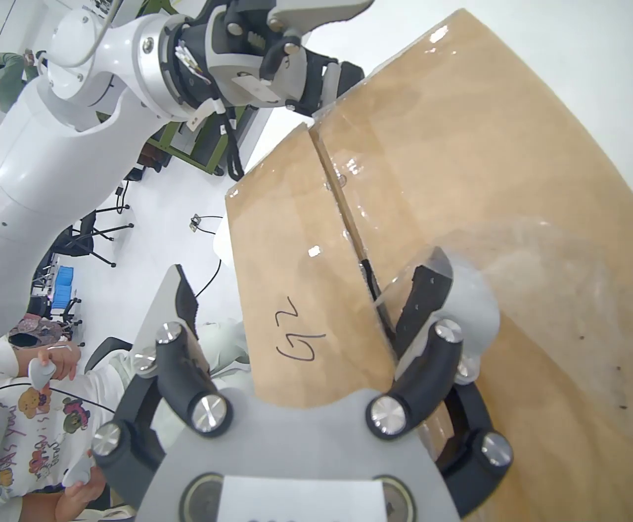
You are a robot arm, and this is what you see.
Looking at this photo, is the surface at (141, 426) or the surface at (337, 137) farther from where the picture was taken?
the surface at (337, 137)
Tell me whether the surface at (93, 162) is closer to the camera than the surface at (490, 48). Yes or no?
no
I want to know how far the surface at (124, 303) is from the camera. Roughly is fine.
2234 mm
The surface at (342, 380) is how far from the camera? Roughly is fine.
139 mm
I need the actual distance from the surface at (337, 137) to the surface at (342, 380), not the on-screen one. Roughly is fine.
165 mm
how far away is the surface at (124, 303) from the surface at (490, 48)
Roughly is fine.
2882 mm
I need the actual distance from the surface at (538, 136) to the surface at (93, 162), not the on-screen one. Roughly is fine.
323 mm
